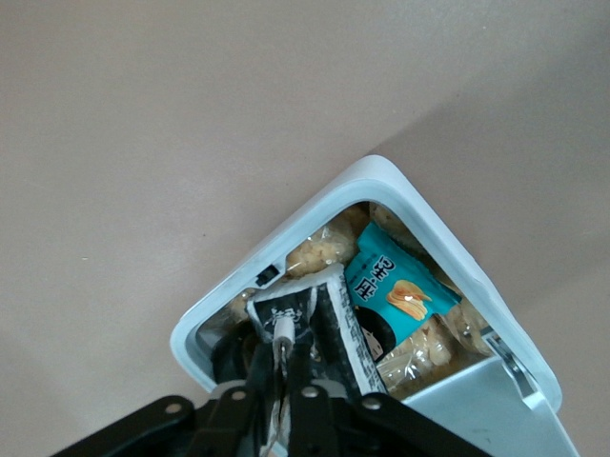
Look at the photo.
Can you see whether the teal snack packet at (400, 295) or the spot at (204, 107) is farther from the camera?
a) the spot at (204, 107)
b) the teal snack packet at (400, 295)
a
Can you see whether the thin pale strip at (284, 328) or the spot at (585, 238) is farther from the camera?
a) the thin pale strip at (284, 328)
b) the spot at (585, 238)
b
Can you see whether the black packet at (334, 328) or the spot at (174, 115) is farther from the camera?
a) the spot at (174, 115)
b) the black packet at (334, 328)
a
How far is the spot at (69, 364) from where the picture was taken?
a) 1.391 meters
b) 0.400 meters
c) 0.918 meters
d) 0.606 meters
b
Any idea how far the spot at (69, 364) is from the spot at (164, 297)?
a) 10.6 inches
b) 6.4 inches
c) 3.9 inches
b
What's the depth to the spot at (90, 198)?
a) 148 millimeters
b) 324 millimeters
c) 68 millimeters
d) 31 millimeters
b
